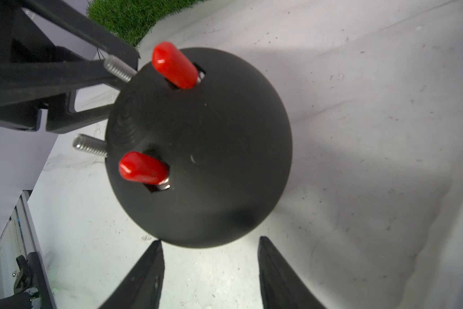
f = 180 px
The gripper-frame move from the fingertips to the red cap located at (172, 64) is 0.015 metres to the left, 0.083 metres up and 0.015 metres forward.
